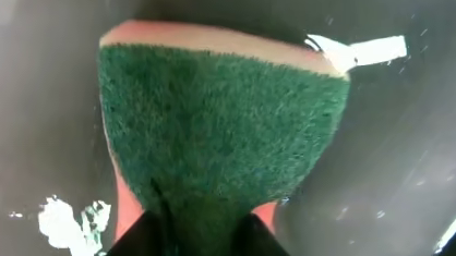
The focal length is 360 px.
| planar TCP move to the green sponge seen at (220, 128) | Right 1cm, up 3cm. |
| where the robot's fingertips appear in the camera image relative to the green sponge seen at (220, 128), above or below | Below. |
